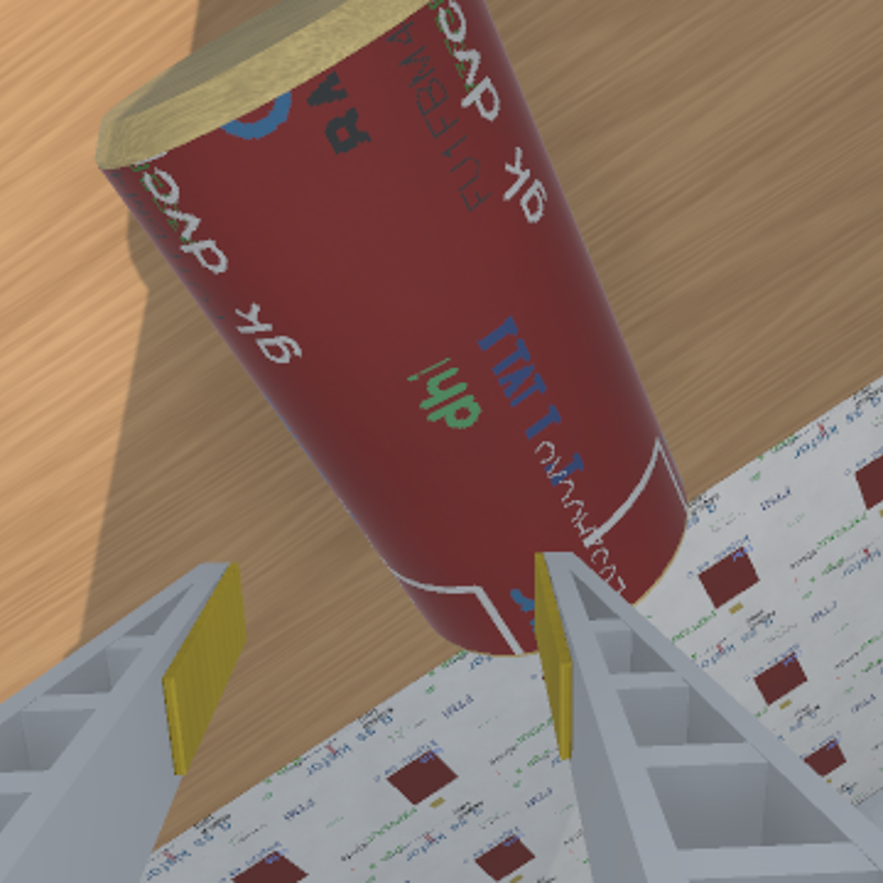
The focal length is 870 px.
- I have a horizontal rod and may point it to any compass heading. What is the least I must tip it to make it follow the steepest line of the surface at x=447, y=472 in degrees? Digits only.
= 18
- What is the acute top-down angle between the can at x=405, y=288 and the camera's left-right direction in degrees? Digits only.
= 63
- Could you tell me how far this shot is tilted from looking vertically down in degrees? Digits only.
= 31
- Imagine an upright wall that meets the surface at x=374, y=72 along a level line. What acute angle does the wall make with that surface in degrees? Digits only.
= 76
